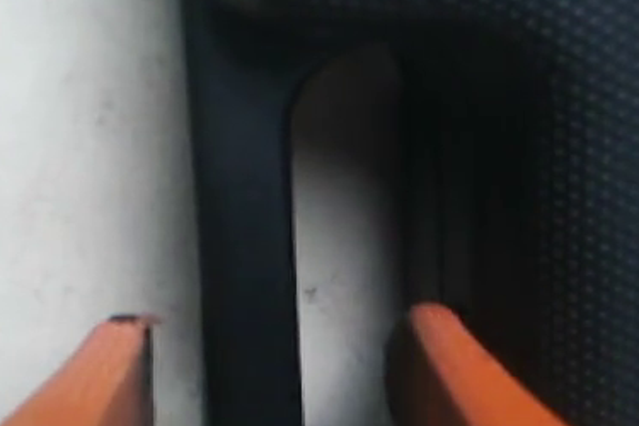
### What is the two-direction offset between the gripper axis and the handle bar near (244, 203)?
Left: 0.5 centimeters, up: 2.5 centimeters.

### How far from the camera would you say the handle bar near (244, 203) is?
11.5 centimeters.

